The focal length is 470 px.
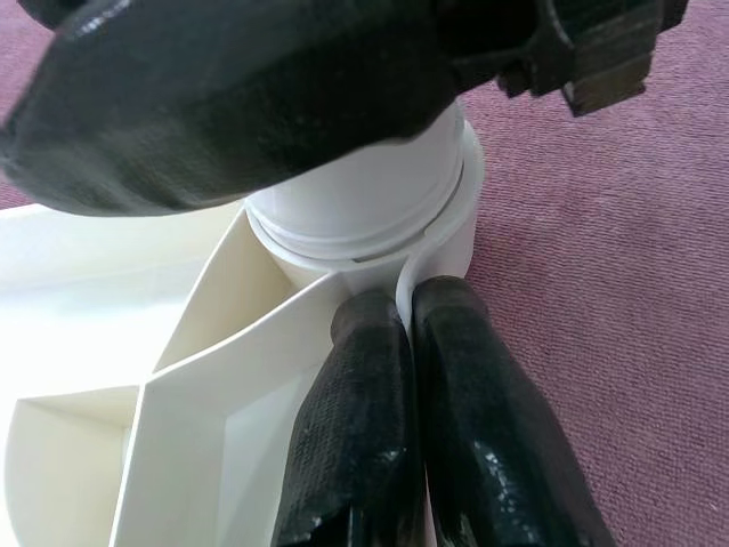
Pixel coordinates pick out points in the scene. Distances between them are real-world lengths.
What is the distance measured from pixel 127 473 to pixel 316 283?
5.4 centimetres

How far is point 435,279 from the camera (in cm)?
9.5

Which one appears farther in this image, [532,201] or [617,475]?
[532,201]

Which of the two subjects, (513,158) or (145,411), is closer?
(145,411)

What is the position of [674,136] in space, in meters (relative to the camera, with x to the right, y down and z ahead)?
(0.108, -0.047, 0.159)

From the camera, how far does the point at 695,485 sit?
10.4 cm

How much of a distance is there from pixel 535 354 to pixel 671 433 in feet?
0.12

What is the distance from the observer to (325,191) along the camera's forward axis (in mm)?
83

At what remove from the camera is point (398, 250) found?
0.10 m

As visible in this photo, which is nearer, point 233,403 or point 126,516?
point 126,516

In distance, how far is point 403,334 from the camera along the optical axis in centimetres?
7.7

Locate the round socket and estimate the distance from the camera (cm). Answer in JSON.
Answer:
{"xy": [439, 246], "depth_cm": 10.4}

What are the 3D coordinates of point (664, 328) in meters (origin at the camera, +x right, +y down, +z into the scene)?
(0.081, 0.015, 0.125)

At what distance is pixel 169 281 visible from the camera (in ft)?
0.58

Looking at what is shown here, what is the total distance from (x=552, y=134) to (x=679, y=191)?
4.7 cm

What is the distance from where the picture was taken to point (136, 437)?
99 millimetres

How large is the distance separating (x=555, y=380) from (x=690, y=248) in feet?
0.20

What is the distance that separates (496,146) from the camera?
6.81 inches
